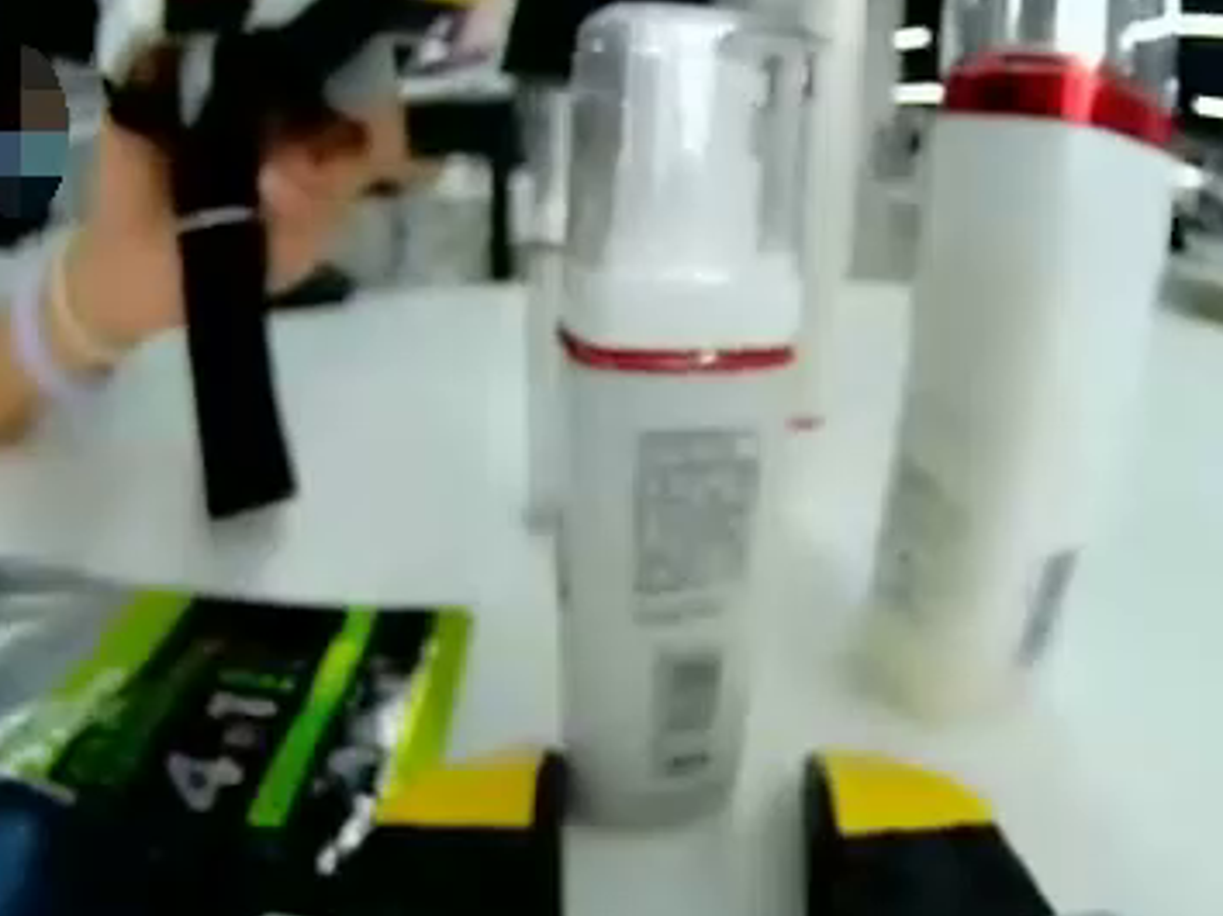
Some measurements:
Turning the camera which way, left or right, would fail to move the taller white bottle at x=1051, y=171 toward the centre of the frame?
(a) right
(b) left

b

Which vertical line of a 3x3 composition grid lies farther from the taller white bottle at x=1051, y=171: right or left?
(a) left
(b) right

a

